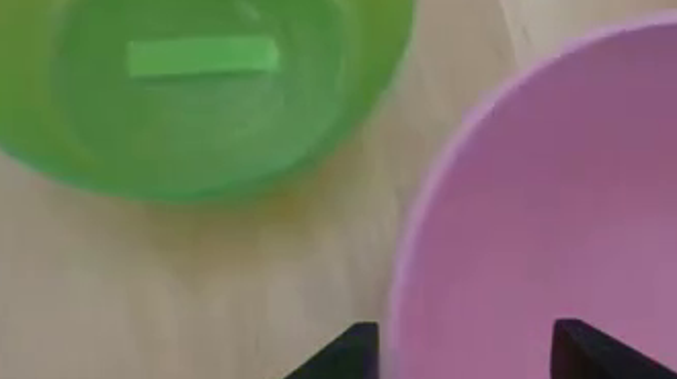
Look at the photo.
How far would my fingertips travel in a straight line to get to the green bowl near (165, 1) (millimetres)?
143
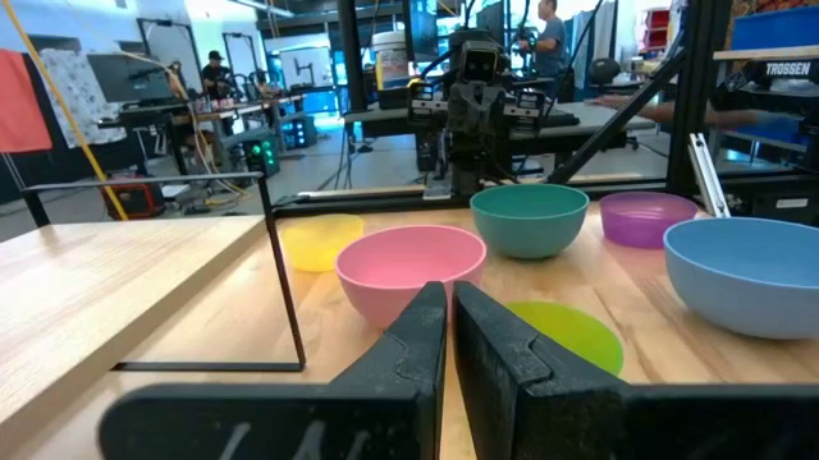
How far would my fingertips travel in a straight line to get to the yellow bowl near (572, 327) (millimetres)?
259
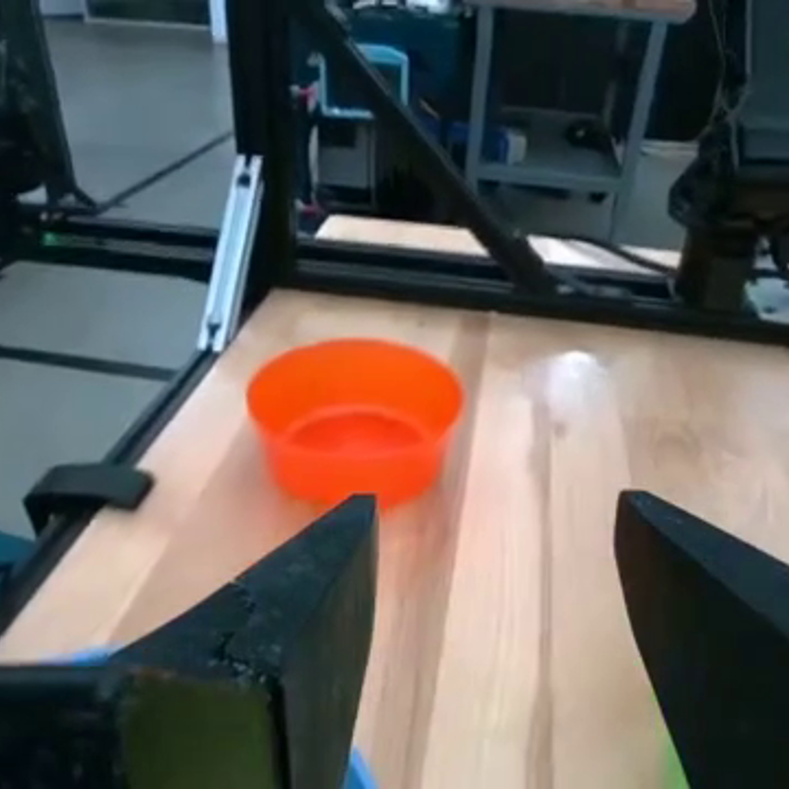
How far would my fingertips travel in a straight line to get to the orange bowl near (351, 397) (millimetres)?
327
